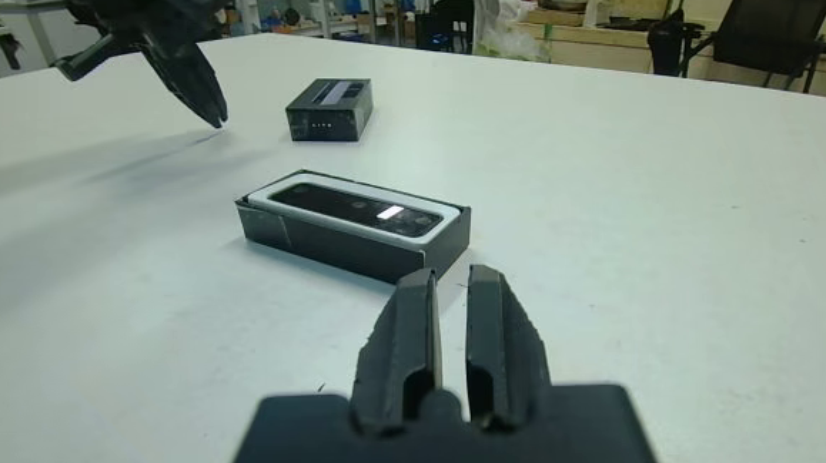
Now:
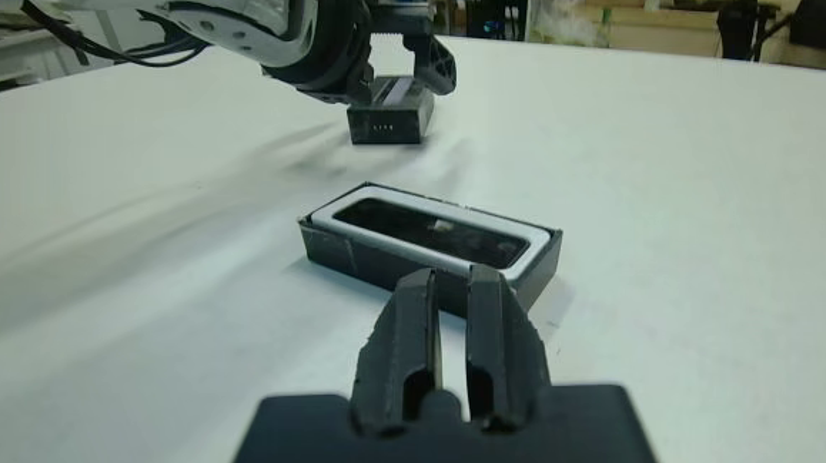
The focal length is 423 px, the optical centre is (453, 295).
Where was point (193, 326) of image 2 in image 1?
[134, 296]
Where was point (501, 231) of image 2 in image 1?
[419, 208]
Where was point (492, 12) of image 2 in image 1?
[441, 25]
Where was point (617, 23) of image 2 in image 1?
[557, 39]
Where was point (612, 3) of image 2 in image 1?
[553, 20]
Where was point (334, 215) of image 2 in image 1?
[269, 197]
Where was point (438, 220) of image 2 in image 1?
[366, 200]
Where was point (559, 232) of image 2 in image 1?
[468, 209]
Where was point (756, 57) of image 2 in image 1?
[684, 73]
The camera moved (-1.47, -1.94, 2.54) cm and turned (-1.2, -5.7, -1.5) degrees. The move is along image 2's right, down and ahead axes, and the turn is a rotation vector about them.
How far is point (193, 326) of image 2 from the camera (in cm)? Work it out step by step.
Same point in image 1: (134, 296)
Lens distortion: small
With the camera's turn undone = (134, 296) rotated by (1.2, 5.7, 1.5) degrees = (196, 280)
Disparity in y = 280 - 326 = -46 px
Pixels from centre = 280 - 295 = -15 px
Depth = (focal length × move down - pixels from centre × move ahead) / disparity = (423 × (-1.94) - (-15) × 2.54) / (-46) = (-820.62 - (-38.1)) / (-46) = -782.52 / (-46) = 17.0 cm
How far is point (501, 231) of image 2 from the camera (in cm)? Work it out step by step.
Same point in image 1: (419, 208)
Lens distortion: small
With the camera's turn undone = (419, 208) rotated by (1.2, 5.7, 1.5) degrees = (464, 199)
Disparity in x = 464 - 501 = -37 px
Pixels from centre = 464 - 453 = 11 px
Depth = (focal length × move right - pixels from centre × move ahead) / disparity = (423 × (-1.47) - 11 × 2.54) / (-37) = (-621.81 - 27.94) / (-37) = -649.75 / (-37) = 17.6 cm
